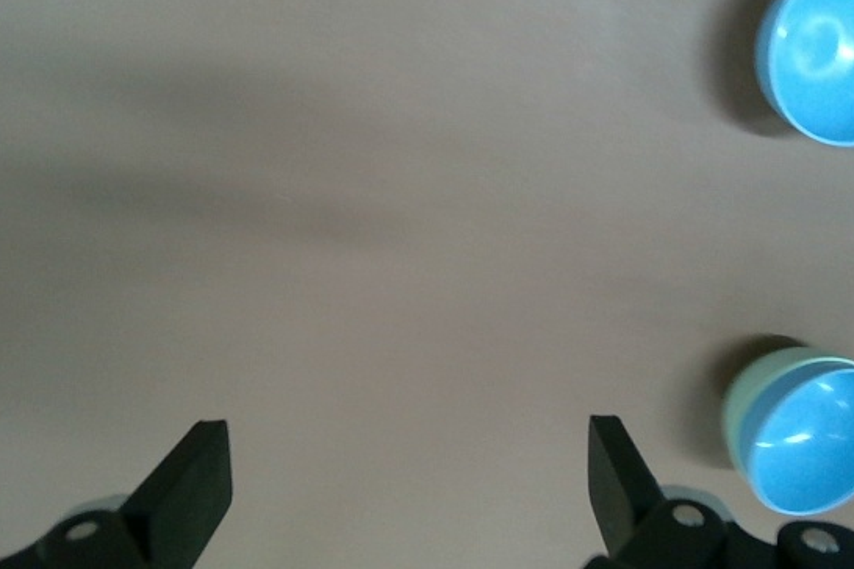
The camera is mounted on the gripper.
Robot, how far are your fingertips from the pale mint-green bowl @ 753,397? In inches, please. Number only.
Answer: 16.3
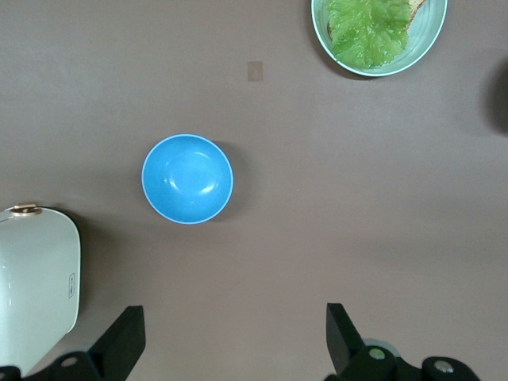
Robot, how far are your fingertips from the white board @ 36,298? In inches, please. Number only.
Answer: 15.6
